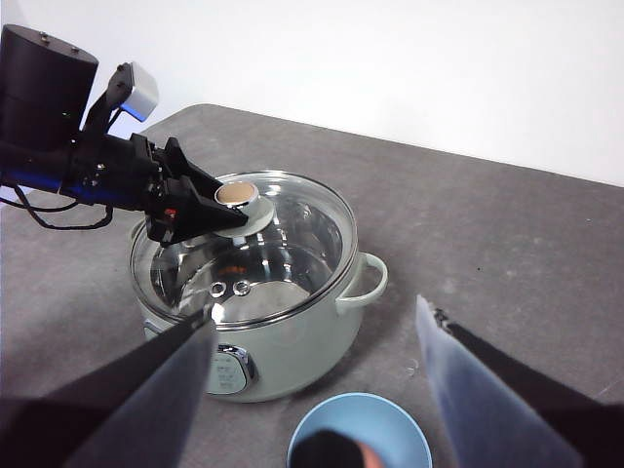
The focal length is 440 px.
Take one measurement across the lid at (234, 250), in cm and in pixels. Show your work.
Physical span ≈ 23.2 cm
Endpoints: (131, 268), (355, 231)
Apparent span = sqrt((355 - 131)^2 + (268 - 231)^2) = 227 px
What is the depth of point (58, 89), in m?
0.30
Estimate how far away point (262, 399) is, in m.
0.44
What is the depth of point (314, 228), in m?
0.52
